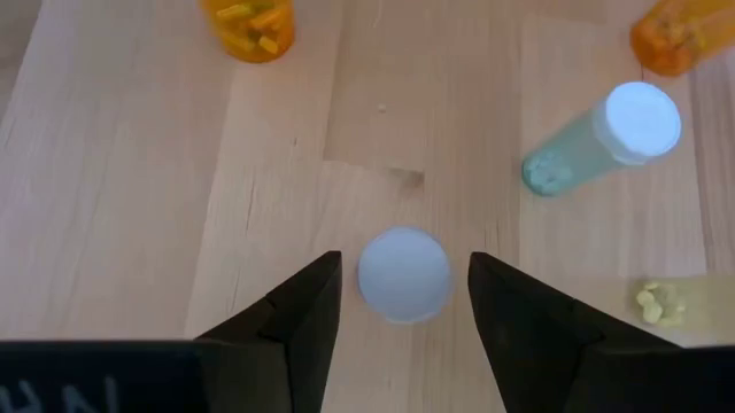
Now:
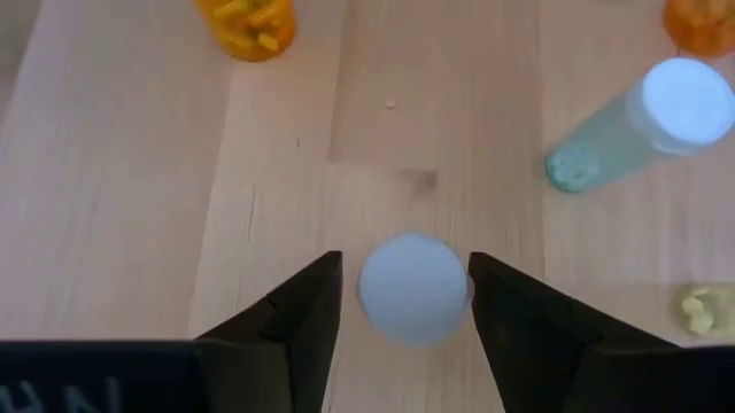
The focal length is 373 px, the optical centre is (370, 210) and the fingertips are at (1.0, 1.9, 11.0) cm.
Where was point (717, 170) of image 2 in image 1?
[671, 178]
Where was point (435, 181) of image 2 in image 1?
[423, 180]
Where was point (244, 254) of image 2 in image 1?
[242, 247]
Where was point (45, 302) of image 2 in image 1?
[45, 295]
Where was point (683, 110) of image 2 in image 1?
[639, 128]
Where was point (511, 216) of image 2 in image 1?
[491, 214]
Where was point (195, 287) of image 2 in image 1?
[194, 281]
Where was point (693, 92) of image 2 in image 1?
[647, 112]
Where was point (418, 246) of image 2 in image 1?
[409, 239]
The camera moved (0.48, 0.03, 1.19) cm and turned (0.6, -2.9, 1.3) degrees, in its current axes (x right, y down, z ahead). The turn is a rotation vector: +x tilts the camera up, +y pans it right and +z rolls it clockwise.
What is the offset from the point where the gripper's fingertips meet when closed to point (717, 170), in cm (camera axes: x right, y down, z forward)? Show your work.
Same point in image 1: (671, 178)
Lens distortion: small, but the shift is too small to rely on once the turn is undone
Depth by eye: about 16.4 cm
Right of the camera = (x - centre x) * depth / focal length = (717 - 370) * 16.4 / 373 = 15.3 cm
Down from the camera = (y - centre y) * depth / focal length = (170 - 210) * 16.4 / 373 = -1.8 cm
From the fingertips = (right, down, depth) - fingertips = (15.3, -1.8, 16.4) - (1.0, 1.9, 11.0) = (14.3, -3.7, 5.4) cm
Would the fingertips close on that exact spot? no
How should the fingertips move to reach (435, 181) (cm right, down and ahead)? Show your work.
Same point in image 1: (423, 180)
Lens distortion: small
Without the rotation = (423, 180) rotated by (-0.6, 2.9, -1.3) degrees = (442, 182)
Parallax in x = 442 - 435 = 7 px, too small to triangulate
Depth by eye: about 15.6 cm
Right of the camera = (x - centre x) * depth / focal length = (435 - 370) * 15.6 / 373 = 2.7 cm
Down from the camera = (y - centre y) * depth / focal length = (181 - 210) * 15.6 / 373 = -1.2 cm
From the fingertips = (right, down, depth) - fingertips = (2.7, -1.2, 15.6) - (1.0, 1.9, 11.0) = (1.7, -3.1, 4.6) cm
Would the fingertips close on that exact spot? no
